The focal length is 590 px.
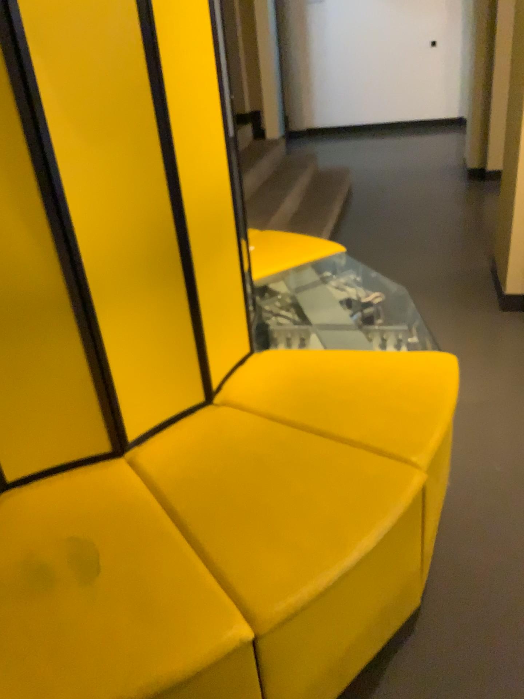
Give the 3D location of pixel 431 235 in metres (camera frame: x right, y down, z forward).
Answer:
(1.17, -0.74, 4.05)

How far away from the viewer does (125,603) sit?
101cm

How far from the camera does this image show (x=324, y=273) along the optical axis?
8.00 ft

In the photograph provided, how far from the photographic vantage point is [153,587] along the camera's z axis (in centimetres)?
104

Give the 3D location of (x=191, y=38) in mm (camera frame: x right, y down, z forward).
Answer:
(-157, -685, 1330)

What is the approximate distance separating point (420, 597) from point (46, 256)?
4.08ft

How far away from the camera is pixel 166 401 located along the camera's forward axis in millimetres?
1480

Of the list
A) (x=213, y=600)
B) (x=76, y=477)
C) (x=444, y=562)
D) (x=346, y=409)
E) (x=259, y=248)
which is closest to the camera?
(x=213, y=600)

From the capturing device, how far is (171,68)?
4.20 ft

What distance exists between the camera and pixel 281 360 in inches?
67.2

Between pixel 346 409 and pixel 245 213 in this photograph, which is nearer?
pixel 346 409

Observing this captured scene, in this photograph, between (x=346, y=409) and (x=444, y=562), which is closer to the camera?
(x=346, y=409)

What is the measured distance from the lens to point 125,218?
127cm

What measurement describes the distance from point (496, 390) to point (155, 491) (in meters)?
1.61

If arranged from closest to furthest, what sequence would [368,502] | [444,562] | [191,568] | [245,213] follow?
[191,568]
[368,502]
[444,562]
[245,213]

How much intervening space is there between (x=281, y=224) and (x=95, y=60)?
2930mm

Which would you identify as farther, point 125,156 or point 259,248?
point 259,248

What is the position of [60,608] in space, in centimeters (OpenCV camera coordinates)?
(-35, 46, 102)

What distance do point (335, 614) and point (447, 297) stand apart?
2328 mm

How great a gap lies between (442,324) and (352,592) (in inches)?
76.2

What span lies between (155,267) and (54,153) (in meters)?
0.34

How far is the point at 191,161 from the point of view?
139cm

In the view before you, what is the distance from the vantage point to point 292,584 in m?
1.02
